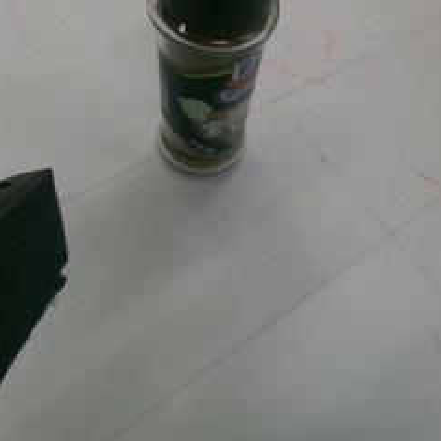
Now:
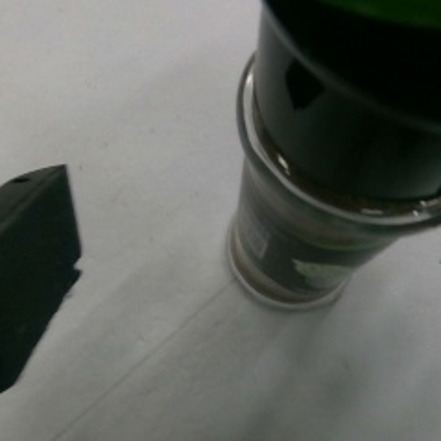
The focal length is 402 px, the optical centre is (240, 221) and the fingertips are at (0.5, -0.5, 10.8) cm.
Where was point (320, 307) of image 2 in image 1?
[229, 167]
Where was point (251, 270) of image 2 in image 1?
[167, 134]
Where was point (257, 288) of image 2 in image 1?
[171, 156]
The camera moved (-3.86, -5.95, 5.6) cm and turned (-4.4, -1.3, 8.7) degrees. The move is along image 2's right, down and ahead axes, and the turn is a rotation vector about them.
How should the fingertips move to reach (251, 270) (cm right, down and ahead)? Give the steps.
Same point in image 1: (167, 134)
Lens distortion: small
Corrected for the turn = (167, 134) rotated by (4.4, 1.3, -8.7) degrees = (160, 113)
Shift in y = 113 - 270 = -157 px
Pixels from centre = 113 - 221 = -108 px
Depth = (focal length * move down - pixels from centre * move ahead) / shift = (402 * (-5.95) - (-108) * 5.6) / (-157) = (-2391.9 - (-604.8)) / (-157) = -1787.1 / (-157) = 11.4 cm
Right of the camera = (x - centre x) * depth / focal length = (251 - 240) * 11.4 / 402 = 0.3 cm
Down from the camera = (y - centre y) * depth / focal length = (270 - 221) * 11.4 / 402 = 1.4 cm
From the fingertips = (right, down, depth) - fingertips = (0.3, 1.4, 11.4) - (0.5, -0.5, 10.8) = (-0.2, 1.9, 0.6) cm
Between the fingers? no
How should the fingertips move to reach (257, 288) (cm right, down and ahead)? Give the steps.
Same point in image 1: (171, 156)
Lens distortion: small
Corrected for the turn = (171, 156) rotated by (4.4, 1.3, -8.7) degrees = (168, 135)
Shift in y = 135 - 288 = -153 px
Pixels from centre = 135 - 221 = -86 px
Depth = (focal length * move down - pixels from centre * move ahead) / shift = (402 * (-5.95) - (-86) * 5.6) / (-153) = (-2391.9 - (-481.6)) / (-153) = -1910.3 / (-153) = 12.5 cm
Right of the camera = (x - centre x) * depth / focal length = (257 - 240) * 12.5 / 402 = 0.5 cm
Down from the camera = (y - centre y) * depth / focal length = (288 - 221) * 12.5 / 402 = 2.1 cm
From the fingertips = (right, down, depth) - fingertips = (0.5, 2.1, 12.5) - (0.5, -0.5, 10.8) = (0.0, 2.6, 1.7) cm
Between the fingers? no
